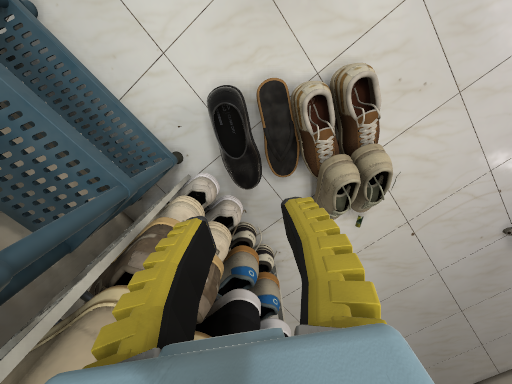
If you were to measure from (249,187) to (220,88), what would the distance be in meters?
0.271

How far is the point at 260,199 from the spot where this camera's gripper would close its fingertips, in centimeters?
58.8

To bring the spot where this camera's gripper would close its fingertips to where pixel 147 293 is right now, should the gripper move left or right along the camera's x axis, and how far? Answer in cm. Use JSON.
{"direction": "left", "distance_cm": 3.6}

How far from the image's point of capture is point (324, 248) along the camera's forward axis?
0.272ft

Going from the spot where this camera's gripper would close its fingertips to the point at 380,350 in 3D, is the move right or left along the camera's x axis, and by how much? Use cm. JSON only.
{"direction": "right", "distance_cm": 2.9}

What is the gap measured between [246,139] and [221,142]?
97 millimetres

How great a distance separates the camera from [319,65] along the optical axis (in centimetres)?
58.1

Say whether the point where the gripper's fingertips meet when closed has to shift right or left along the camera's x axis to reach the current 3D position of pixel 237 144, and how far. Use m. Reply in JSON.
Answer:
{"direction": "left", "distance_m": 0.047}

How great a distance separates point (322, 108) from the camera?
57.4 cm

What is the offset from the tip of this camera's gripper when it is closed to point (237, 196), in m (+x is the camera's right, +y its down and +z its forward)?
(-0.058, -0.009, 0.582)

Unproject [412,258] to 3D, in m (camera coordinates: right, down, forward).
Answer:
(0.620, 0.264, 0.829)

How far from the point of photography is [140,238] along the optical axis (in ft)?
1.063

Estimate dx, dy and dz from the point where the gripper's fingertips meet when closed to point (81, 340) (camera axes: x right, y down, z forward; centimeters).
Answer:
(-15.4, 11.1, 5.3)

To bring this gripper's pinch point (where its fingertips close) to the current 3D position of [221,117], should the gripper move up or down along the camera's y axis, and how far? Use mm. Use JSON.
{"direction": "up", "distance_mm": 225}

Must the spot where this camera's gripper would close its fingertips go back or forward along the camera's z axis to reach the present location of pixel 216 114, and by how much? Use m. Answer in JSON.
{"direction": "forward", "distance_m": 0.420}

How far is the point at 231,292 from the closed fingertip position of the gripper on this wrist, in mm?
350

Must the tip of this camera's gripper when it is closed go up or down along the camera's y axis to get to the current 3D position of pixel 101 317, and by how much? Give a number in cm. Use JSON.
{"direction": "down", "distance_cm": 10.3}

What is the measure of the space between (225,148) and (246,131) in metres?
0.101

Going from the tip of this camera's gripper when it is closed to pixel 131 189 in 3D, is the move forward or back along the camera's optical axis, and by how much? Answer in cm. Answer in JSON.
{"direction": "forward", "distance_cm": 26.0}

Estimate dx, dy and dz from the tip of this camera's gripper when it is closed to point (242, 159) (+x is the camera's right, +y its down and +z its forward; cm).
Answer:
(-3.0, -11.1, 41.9)
